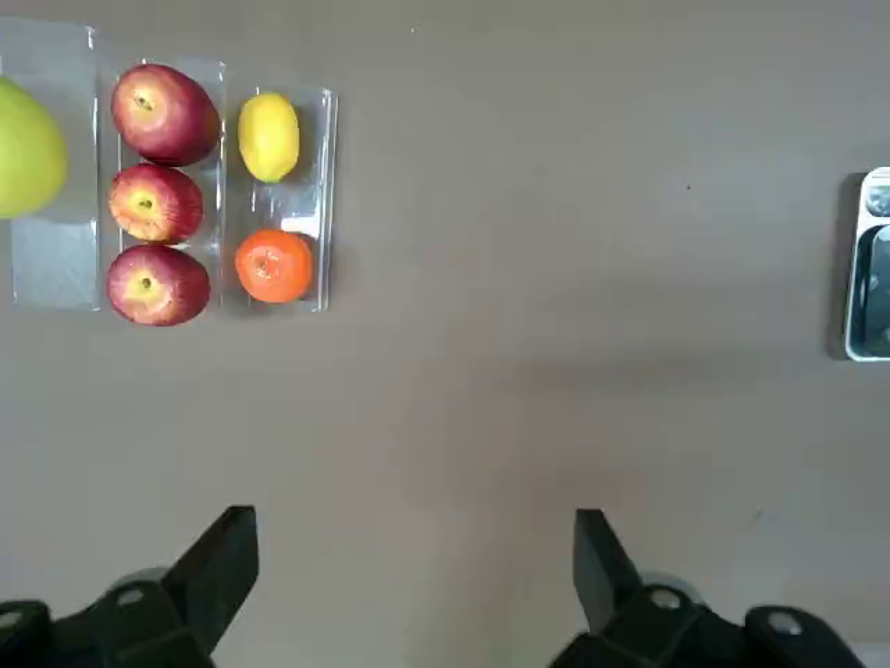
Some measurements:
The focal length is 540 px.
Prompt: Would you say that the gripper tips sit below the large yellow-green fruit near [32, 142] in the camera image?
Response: yes

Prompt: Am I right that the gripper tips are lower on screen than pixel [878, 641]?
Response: no

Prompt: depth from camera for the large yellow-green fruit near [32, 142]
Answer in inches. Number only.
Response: 15.6

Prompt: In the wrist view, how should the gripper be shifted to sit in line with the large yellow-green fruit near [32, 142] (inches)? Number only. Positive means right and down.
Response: [-11.9, -6.5]

